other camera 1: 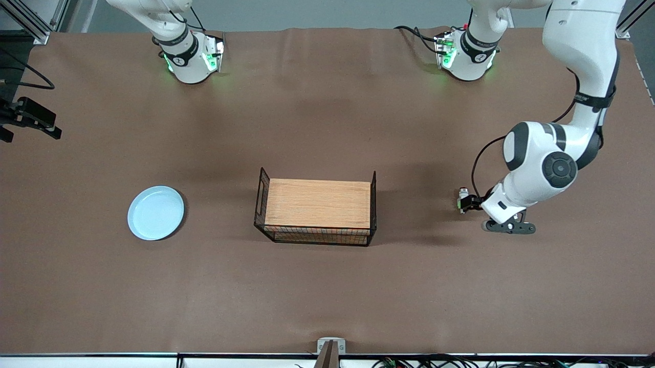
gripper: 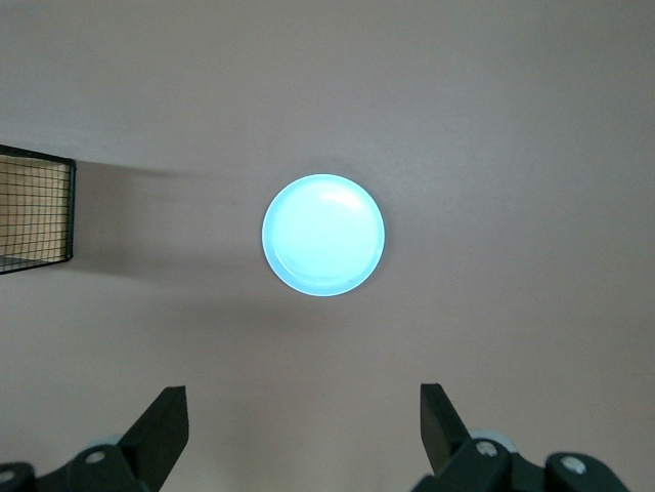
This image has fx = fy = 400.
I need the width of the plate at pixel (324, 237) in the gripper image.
~18.7 centimetres

